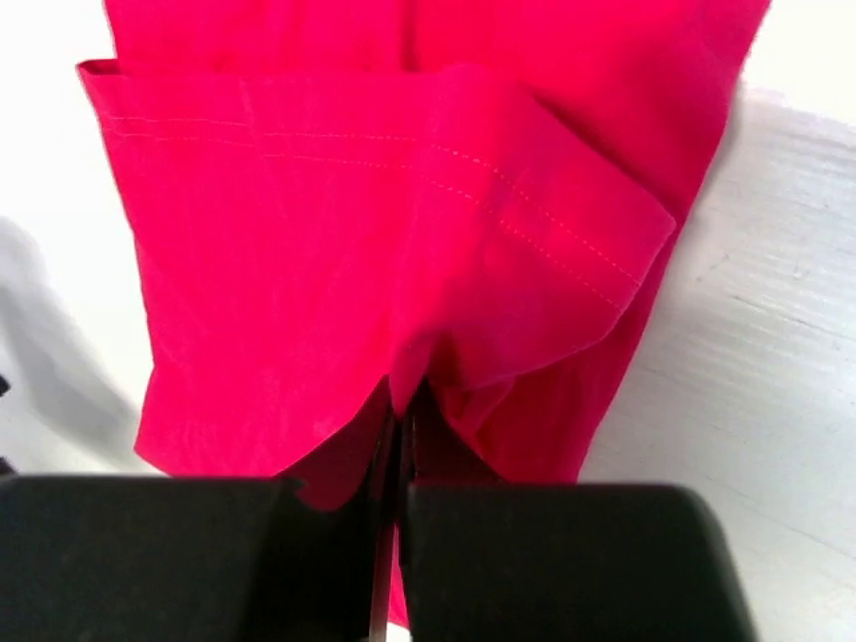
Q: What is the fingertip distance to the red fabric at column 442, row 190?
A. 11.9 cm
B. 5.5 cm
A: B
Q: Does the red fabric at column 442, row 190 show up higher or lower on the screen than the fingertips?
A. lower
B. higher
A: B
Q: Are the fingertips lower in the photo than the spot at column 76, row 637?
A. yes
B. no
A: B
